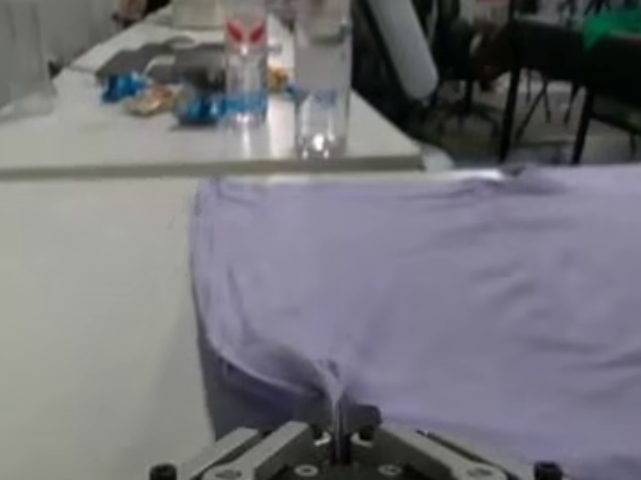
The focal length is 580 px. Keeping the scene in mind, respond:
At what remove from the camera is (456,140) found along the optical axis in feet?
12.085

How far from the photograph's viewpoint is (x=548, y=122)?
4107mm

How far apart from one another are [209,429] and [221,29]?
1.984 meters

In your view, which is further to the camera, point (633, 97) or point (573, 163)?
point (573, 163)

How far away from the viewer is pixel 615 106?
3030 millimetres

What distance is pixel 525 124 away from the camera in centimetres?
393.8

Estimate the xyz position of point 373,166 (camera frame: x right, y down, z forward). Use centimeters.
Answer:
(6.2, -8.6, 70.2)

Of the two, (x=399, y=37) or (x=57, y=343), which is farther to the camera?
(x=399, y=37)

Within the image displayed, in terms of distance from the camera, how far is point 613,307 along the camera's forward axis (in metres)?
0.391

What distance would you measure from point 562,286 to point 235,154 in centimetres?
41.2

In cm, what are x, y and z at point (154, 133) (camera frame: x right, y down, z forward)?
(-22.3, -14.2, 78.2)

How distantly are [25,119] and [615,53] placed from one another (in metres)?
2.271

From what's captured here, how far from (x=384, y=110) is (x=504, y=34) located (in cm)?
106.9

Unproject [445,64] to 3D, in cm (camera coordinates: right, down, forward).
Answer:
(80.8, -113.0, 385.9)

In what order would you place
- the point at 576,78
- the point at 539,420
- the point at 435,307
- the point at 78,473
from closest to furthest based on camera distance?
the point at 78,473, the point at 539,420, the point at 435,307, the point at 576,78

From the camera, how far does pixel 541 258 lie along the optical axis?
1.498ft

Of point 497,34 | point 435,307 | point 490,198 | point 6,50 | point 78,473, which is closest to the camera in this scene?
point 78,473

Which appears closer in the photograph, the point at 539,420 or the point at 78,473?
the point at 78,473

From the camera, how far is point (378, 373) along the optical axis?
315mm

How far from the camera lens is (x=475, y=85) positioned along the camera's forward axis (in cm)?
422.3

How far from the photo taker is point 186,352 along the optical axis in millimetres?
338

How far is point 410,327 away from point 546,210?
0.259 metres

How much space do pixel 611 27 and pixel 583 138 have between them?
101.6 centimetres
